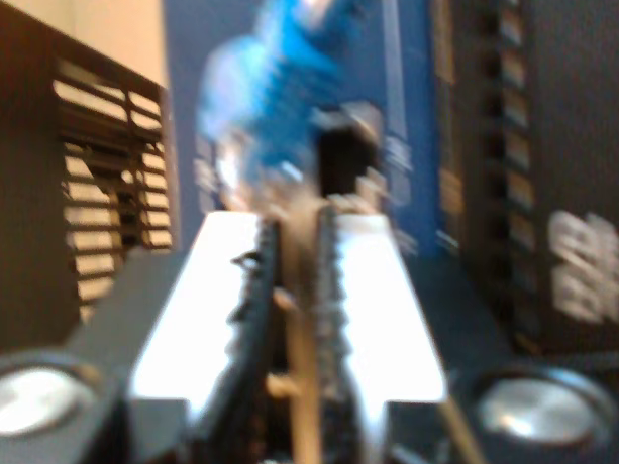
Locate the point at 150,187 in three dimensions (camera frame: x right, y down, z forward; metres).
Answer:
(-0.118, -0.034, 0.461)

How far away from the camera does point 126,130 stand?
1.407 feet

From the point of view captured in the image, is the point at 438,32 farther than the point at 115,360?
Yes

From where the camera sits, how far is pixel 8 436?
0.052m

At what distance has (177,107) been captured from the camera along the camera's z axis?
0.336ft

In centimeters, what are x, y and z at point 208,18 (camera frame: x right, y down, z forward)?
(-1.6, -3.5, 10.1)

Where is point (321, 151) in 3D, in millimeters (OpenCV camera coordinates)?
(2, -13, 98)

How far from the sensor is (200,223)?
102 mm

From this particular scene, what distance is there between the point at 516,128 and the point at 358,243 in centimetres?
2.7

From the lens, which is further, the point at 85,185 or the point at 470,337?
the point at 85,185

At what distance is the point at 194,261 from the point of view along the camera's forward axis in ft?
0.285

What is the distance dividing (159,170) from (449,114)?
1.374ft

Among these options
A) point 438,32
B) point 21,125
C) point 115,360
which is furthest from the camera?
point 21,125

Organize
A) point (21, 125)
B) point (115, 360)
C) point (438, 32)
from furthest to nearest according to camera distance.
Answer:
point (21, 125) → point (438, 32) → point (115, 360)

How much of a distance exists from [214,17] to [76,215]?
28.0cm

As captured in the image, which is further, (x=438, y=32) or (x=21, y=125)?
(x=21, y=125)

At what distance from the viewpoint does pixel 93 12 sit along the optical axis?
7.344 feet

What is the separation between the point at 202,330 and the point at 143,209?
0.386m

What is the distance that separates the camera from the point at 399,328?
0.236 feet

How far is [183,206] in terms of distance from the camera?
0.102 m

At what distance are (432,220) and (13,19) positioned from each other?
0.974 feet

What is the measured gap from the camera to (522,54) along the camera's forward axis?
82 mm
